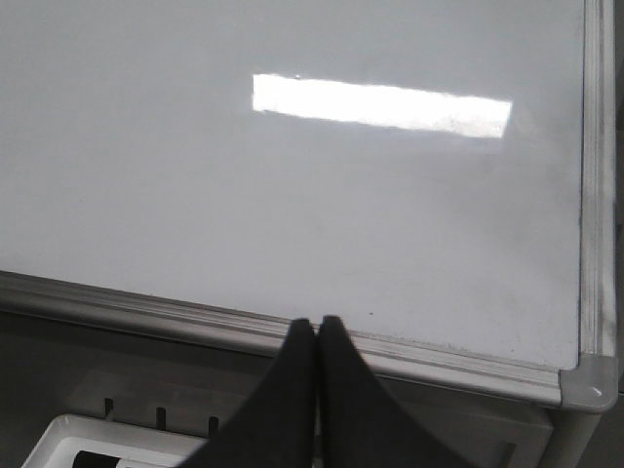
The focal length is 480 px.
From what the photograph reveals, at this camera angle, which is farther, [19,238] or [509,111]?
[509,111]

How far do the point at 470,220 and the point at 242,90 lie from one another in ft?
0.530

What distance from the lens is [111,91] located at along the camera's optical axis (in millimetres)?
301

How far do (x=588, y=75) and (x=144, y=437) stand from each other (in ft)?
1.295

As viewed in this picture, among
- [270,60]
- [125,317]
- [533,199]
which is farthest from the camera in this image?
[270,60]

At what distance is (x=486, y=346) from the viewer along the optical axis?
0.864 feet

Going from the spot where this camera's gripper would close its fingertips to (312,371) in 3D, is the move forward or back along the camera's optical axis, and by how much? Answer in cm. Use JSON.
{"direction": "back", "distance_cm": 3.0}

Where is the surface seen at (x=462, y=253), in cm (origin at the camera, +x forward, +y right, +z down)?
(27.7, 8.5, 1.7)

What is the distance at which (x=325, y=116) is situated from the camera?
0.978 feet

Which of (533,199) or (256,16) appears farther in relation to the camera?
(256,16)

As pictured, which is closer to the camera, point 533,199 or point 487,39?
point 533,199

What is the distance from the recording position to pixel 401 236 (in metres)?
0.279

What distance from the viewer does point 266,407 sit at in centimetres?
7.6

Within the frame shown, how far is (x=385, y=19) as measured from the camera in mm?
315

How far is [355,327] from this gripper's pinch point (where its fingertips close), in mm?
152

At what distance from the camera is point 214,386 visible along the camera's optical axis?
31.0cm

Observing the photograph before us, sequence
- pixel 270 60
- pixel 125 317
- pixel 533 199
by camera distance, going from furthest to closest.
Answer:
pixel 270 60 > pixel 533 199 > pixel 125 317

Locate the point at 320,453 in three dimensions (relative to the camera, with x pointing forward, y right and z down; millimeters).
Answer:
(110, 1, 53)

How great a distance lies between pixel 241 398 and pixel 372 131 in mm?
196

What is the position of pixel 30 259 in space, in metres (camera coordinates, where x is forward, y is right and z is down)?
(0.275, -0.163, 0.020)

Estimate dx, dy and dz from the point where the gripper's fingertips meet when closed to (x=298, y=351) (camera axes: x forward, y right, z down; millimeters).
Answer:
(-23, -4, -7)

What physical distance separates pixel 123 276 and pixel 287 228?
0.317 ft

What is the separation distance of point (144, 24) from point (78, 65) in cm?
4.9

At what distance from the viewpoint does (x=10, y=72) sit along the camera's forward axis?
305 millimetres

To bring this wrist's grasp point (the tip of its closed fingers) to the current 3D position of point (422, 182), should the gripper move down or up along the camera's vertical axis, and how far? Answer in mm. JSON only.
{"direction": "up", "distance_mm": 57}

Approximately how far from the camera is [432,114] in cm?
29.9

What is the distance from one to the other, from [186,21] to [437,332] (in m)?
0.249
